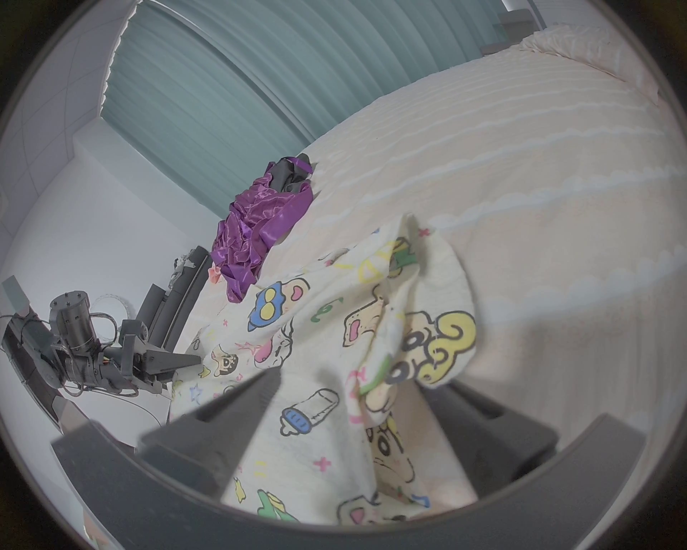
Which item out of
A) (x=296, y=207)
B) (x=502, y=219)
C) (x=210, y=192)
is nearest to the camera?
(x=502, y=219)

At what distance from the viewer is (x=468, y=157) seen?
0.480 feet

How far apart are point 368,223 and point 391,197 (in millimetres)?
40

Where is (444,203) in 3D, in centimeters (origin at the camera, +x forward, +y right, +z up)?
(13.9, 8.6, 6.1)

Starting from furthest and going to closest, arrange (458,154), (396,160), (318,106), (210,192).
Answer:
1. (210,192)
2. (318,106)
3. (396,160)
4. (458,154)

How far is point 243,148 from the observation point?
4.253ft

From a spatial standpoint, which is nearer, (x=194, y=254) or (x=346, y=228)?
(x=346, y=228)

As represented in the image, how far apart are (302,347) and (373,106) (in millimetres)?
1009

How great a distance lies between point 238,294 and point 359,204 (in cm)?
24.6

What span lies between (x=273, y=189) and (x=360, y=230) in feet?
1.035

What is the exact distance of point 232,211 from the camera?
421 millimetres

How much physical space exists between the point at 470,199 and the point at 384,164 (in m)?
0.162

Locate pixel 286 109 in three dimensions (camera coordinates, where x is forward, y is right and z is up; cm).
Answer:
(101.5, -40.4, 118.3)

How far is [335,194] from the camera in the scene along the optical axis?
0.939 ft

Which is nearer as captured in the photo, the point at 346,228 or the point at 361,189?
the point at 346,228

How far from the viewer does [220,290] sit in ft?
1.468

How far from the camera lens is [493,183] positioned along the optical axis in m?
0.115

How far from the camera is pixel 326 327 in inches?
4.72

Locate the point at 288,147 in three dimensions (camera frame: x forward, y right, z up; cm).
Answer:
(128.2, -44.0, 103.4)

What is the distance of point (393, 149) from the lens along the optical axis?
25.4cm

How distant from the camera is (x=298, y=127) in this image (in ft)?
3.702

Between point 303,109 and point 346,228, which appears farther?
point 303,109

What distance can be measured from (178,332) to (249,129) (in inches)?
77.41
